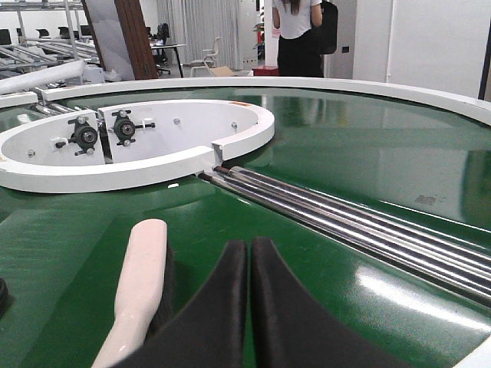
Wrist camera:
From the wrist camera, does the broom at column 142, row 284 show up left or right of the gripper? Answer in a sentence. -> The side of the gripper that the broom at column 142, row 284 is on is the left.
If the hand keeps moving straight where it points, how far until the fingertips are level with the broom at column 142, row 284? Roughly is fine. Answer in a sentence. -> For the fingertips to be even with the broom at column 142, row 284, the arm must advance 6 inches.
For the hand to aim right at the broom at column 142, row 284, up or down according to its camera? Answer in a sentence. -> To line up on the broom at column 142, row 284, the camera view shows the gripper should go down.
